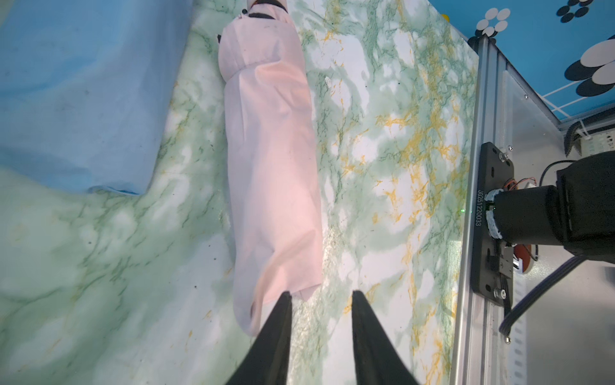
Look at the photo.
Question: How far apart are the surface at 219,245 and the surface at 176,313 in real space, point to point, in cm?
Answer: about 4.1 cm

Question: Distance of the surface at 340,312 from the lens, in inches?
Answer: about 6.8 in

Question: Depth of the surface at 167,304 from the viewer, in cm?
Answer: about 12.6 cm

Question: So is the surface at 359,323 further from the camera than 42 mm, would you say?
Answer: yep

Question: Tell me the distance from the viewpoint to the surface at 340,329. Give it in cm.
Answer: about 17.0 cm

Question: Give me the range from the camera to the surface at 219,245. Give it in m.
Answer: about 0.144 m

